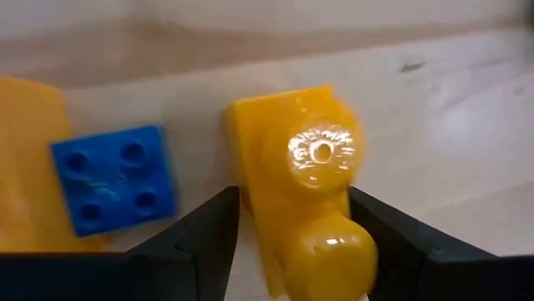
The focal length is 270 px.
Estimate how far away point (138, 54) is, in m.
0.101
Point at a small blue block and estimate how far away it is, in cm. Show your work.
Location: (113, 181)
Edges: (105, 133), (126, 227)
Size in pixels = sqrt((126 - 105)**2 + (227 - 133)**2) = 96 px
Real size ~ 3.1 cm
Distance = focal length * real size / size in pixels = 270 * 3.1 / 96 = 8.7 cm
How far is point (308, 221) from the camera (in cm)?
7.6
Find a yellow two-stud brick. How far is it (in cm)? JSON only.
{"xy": [291, 184], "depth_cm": 7.3}
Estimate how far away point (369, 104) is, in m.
0.127
